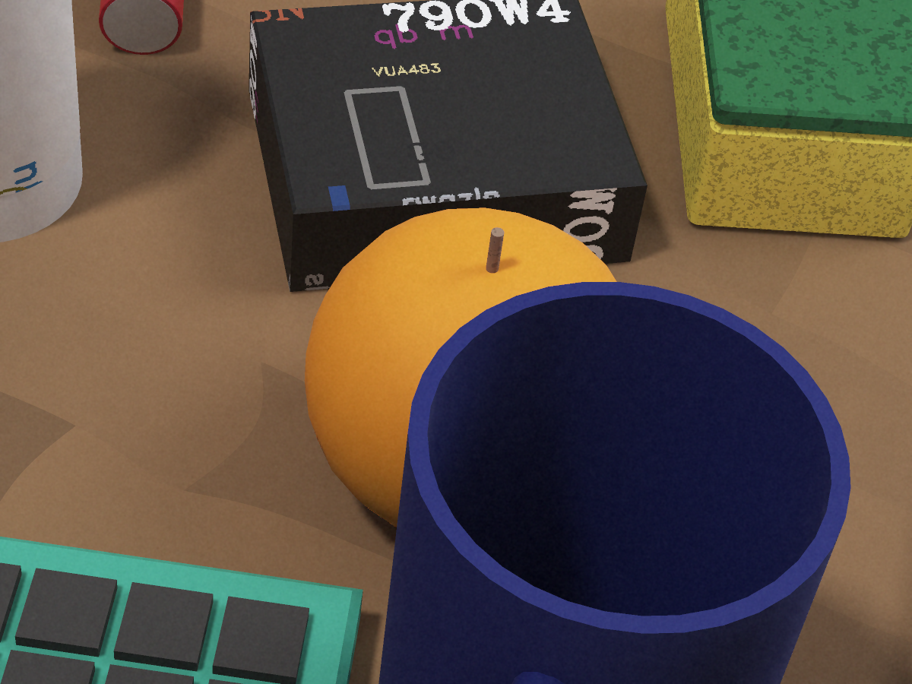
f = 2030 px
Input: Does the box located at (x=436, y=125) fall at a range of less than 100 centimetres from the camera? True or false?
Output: True
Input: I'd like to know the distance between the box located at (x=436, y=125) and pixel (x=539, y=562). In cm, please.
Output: Straight line: 12.8 centimetres.
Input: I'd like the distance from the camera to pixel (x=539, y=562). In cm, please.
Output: About 39.1 centimetres.
